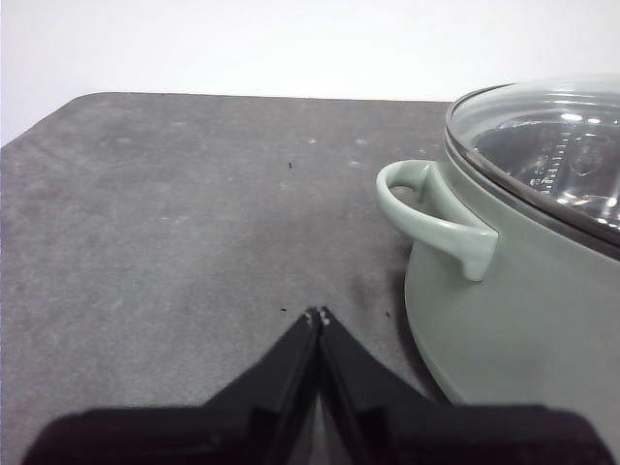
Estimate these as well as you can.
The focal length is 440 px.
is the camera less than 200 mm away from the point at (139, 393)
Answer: no
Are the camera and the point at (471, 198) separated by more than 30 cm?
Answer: no
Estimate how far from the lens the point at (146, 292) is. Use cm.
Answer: approx. 32.0 cm
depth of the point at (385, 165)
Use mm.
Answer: approx. 522 mm
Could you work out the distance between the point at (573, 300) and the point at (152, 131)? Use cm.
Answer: approx. 55.0 cm
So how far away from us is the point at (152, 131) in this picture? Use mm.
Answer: approx. 589 mm
